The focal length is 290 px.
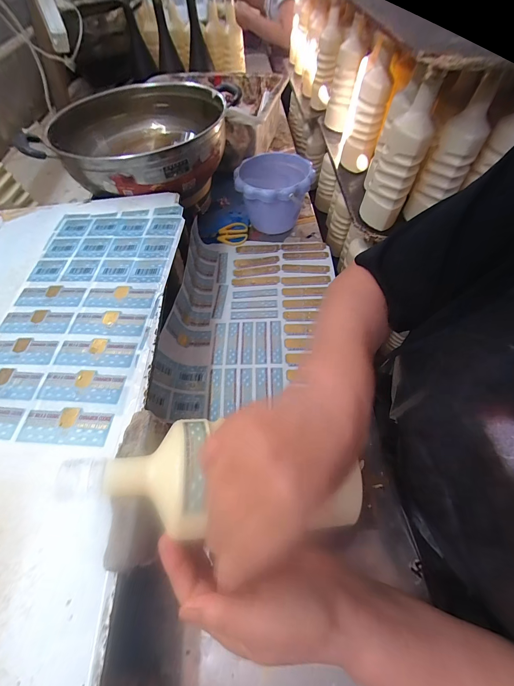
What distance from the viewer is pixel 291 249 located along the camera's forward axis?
23.97 inches

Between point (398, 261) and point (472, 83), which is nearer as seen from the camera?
point (398, 261)

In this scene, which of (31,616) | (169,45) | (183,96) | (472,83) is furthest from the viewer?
(169,45)

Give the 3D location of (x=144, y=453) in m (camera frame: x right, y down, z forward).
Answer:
(-0.099, 0.097, 0.256)

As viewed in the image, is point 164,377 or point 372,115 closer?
point 164,377

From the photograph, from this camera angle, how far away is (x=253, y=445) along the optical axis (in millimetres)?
164

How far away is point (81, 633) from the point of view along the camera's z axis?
21.6 centimetres

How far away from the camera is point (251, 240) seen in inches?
24.30

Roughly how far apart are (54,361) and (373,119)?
77.5 centimetres

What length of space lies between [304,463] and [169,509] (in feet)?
0.429

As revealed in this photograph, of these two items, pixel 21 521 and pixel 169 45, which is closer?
pixel 21 521

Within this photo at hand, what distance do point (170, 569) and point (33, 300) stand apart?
1.225ft

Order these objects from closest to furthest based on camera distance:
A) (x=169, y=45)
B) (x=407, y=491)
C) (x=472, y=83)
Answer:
(x=407, y=491) → (x=472, y=83) → (x=169, y=45)

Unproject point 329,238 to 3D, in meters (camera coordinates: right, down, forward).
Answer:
(0.233, -0.338, 0.939)

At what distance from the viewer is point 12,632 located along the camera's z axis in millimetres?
217

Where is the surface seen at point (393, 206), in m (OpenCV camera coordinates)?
(0.258, -0.259, 0.549)

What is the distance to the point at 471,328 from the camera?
23.2 centimetres

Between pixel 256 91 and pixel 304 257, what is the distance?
2.044 feet

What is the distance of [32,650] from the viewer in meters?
0.211

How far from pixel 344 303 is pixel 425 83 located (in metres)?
0.414

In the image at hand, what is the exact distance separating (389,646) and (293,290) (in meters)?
0.465

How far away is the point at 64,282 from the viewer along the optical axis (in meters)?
0.409

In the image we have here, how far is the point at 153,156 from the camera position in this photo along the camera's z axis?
17.85 inches
